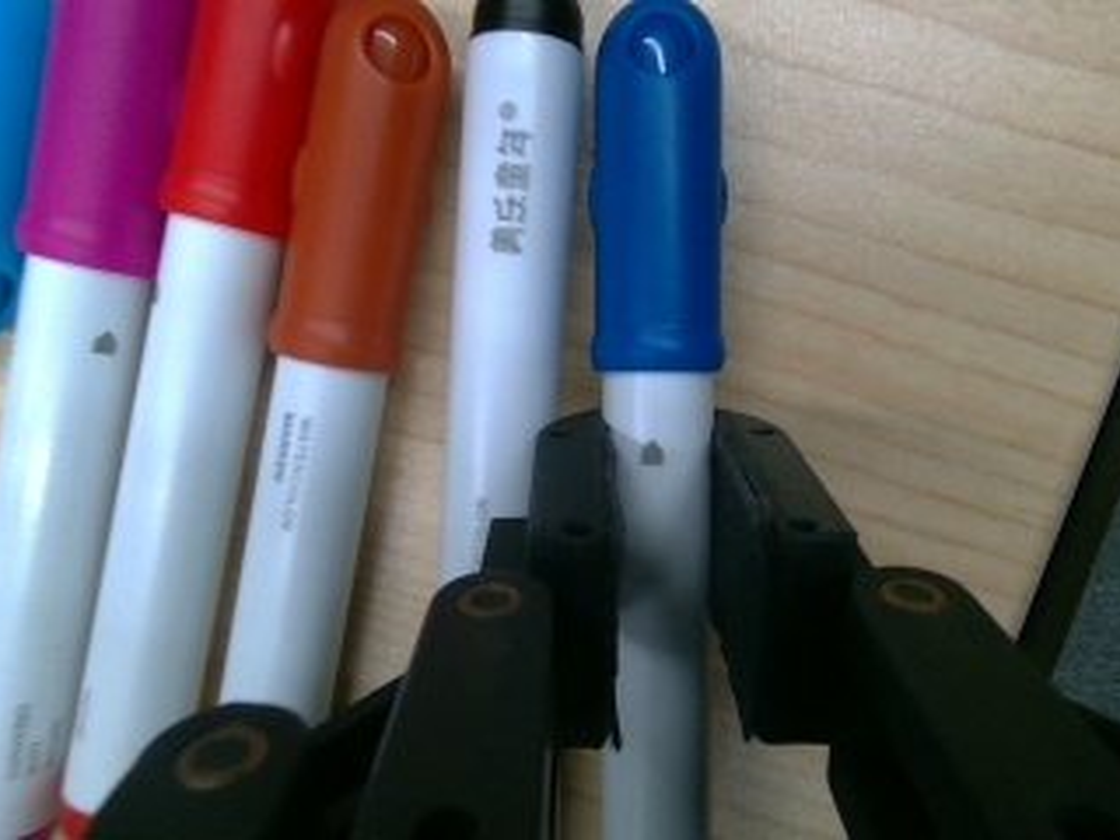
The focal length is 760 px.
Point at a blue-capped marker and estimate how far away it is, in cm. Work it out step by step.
Position in the image: (656, 194)
Edge pixels: (607, 420), (708, 420)
Span in the image = 708 - 607 = 101 px
Real span: about 1.1 cm
Depth = focal length * real span / span in the image = 760 * 1.1 / 101 = 8.3 cm
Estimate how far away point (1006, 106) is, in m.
0.105
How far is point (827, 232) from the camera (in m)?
0.107
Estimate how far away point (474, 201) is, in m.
0.095
